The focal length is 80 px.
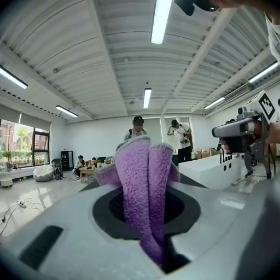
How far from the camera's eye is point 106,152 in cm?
401.5

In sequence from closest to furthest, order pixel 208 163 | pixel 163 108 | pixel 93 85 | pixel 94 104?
pixel 208 163
pixel 93 85
pixel 94 104
pixel 163 108

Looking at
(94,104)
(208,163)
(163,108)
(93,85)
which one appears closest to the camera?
(208,163)

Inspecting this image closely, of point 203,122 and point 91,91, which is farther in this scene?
point 203,122

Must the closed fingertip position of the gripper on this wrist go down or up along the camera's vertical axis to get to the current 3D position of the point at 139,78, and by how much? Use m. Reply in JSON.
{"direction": "up", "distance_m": 1.777}

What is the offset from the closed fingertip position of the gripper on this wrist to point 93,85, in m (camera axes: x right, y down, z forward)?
(-1.368, -1.658, 1.857)

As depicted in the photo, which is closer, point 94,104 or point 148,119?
point 94,104

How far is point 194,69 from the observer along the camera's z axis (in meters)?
1.414

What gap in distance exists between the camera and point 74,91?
1.989 meters

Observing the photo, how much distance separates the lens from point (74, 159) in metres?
3.777

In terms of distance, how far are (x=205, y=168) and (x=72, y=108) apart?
439.4 cm

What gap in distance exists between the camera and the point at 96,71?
5.076ft

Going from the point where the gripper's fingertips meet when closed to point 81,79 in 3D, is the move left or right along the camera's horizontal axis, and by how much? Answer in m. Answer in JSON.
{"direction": "left", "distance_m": 1.586}

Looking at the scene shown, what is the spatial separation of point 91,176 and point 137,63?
3685 mm

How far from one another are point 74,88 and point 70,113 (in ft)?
3.613

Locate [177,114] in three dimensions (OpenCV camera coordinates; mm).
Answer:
(2133, -1427, 4282)

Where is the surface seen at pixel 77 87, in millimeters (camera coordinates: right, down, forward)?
(-1879, -1569, 1895)

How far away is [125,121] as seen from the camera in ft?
13.861

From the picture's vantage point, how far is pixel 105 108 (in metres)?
3.498

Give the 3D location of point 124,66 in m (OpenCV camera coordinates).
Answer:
(-0.375, -1.737, 1.560)

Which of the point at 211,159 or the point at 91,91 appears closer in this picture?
the point at 211,159

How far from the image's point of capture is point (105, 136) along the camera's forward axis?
13.401 feet

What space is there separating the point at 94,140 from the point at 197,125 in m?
5.762

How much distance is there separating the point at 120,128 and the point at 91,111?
1.679 m

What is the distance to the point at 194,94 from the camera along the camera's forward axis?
8.876 ft

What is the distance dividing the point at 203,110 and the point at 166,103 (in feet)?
8.355

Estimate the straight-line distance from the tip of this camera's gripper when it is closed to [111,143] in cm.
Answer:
421.7
